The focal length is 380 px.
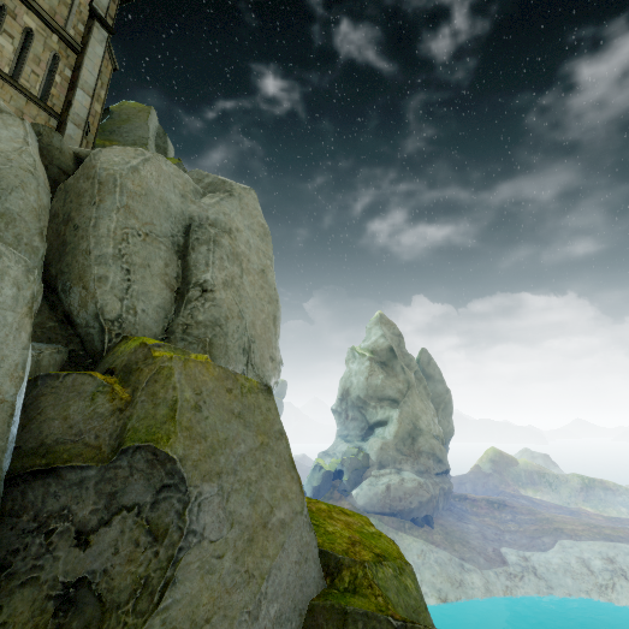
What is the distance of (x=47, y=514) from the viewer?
266 inches

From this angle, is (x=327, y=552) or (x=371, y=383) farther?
(x=371, y=383)

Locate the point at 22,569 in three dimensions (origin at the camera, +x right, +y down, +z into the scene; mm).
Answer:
(-4416, 3855, 6427)

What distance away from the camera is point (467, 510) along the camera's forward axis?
51212 mm

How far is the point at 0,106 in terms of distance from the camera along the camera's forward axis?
10933mm

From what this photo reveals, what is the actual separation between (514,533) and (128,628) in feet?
166

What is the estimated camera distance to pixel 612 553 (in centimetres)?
3748

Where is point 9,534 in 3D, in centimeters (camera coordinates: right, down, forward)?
(-470, 338, 652)

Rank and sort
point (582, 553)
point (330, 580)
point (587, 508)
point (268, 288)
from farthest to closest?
1. point (587, 508)
2. point (582, 553)
3. point (268, 288)
4. point (330, 580)

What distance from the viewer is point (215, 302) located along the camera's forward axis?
12.8 meters

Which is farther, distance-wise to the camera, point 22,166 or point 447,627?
point 447,627

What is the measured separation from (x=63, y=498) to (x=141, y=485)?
119 cm

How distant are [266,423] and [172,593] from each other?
138 inches

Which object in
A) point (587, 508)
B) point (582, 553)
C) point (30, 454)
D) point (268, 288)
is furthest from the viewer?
point (587, 508)

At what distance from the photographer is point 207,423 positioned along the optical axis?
7.97 metres

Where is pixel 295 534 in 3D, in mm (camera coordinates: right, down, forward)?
(-355, 4447, 8129)

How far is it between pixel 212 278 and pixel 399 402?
156 feet

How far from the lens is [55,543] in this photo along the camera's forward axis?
6.63 m

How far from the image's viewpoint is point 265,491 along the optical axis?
812 centimetres

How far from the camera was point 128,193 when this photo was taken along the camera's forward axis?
11292 mm

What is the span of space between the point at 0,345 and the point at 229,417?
4068 millimetres

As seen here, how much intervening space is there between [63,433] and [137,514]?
6.48 ft

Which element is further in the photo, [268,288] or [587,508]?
[587,508]
